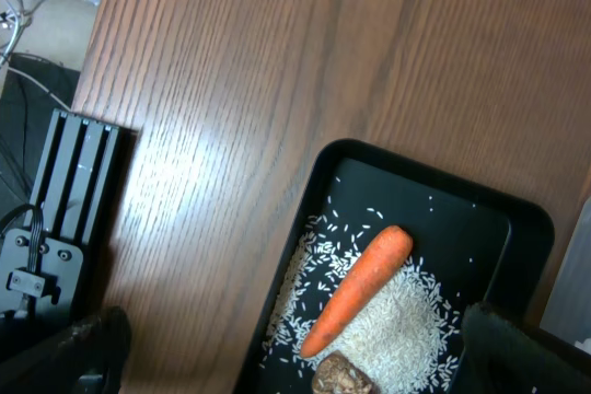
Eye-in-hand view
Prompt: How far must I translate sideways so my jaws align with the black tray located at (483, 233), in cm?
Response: 15.8 cm right.

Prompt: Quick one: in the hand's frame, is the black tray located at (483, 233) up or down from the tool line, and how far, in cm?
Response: 8.6 cm down.

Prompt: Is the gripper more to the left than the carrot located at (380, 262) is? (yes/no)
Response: Yes.

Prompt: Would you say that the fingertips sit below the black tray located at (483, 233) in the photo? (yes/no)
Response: Yes.

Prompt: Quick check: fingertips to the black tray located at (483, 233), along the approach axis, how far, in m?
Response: Around 0.184 m.

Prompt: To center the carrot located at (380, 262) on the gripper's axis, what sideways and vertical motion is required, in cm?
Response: 6.5 cm right / 9.5 cm down.

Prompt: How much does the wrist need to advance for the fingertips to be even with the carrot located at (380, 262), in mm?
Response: Around 156 mm.

